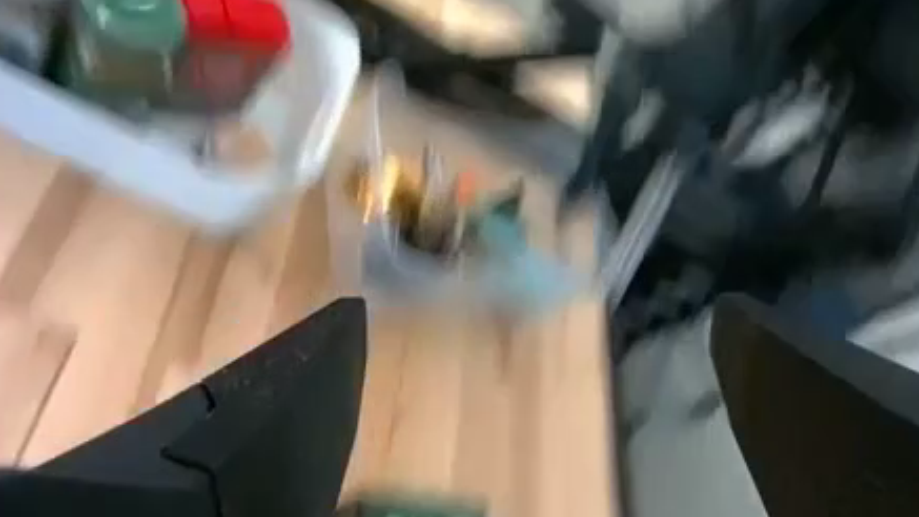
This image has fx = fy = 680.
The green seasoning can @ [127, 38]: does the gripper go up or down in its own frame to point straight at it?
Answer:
Up
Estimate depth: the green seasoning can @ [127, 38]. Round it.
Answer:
30 centimetres
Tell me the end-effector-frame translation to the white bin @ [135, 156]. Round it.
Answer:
Left 19 centimetres, down 4 centimetres, forward 24 centimetres
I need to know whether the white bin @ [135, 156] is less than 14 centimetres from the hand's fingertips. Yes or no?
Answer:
No
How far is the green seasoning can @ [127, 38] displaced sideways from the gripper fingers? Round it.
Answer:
Left 17 centimetres
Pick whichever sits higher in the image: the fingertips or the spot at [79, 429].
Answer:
The fingertips
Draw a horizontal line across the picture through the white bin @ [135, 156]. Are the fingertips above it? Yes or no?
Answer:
No
